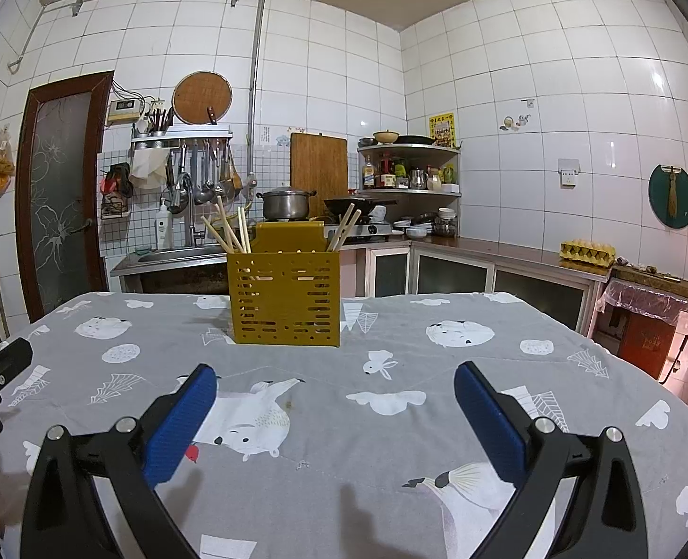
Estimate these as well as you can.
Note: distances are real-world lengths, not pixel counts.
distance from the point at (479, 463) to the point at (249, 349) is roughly 31.0 cm
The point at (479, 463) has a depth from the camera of 17.8 cm.
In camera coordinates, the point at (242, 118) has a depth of 151.8 cm.
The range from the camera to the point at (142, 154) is 112.4 cm.
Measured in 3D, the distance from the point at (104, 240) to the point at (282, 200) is 107.4 cm.
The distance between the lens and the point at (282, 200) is 140.0 cm.
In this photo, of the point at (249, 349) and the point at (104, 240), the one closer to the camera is the point at (249, 349).
